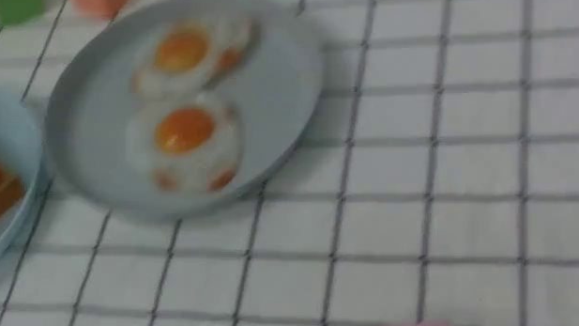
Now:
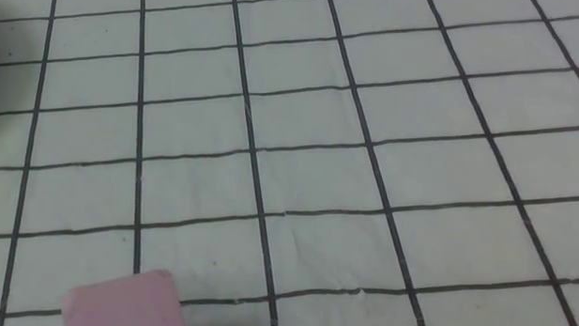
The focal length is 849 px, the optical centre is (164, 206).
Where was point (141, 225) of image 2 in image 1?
[426, 259]
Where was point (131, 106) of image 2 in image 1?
[426, 145]
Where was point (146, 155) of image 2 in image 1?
[435, 194]
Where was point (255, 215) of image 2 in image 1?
[518, 260]
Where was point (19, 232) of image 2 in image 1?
[335, 256]
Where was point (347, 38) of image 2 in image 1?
out of view
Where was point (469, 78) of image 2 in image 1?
out of view
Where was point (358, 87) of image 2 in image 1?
out of view
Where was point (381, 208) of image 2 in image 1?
out of view
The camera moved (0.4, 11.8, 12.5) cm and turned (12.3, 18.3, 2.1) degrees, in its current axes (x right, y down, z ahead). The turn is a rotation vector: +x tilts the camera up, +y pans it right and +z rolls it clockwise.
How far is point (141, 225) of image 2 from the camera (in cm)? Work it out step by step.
In image 1: (426, 259)
Lens distortion: small
Corrected for the turn = (426, 259) rotated by (-12.3, -18.3, -2.1) degrees = (155, 437)
Parallax in y = 437 - 225 = 212 px
Pixels from centre = 437 - 206 = 231 px
Depth = (focal length * move down - pixels from centre * move ahead) / parallax = (849 * 11.8 - 231 * 12.5) / 212 = (10018.2 - 2887.5) / 212 = 7130.7 / 212 = 33.6 cm
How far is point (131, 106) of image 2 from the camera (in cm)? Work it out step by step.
In image 1: (426, 145)
Lens distortion: small
Corrected for the turn = (426, 145) rotated by (-12.3, -18.3, -2.1) degrees = (148, 324)
Parallax in y = 324 - 106 = 218 px
Pixels from centre = 324 - 206 = 118 px
Depth = (focal length * move down - pixels from centre * move ahead) / parallax = (849 * 11.8 - 118 * 12.5) / 218 = (10018.2 - 1475) / 218 = 8543.2 / 218 = 39.2 cm
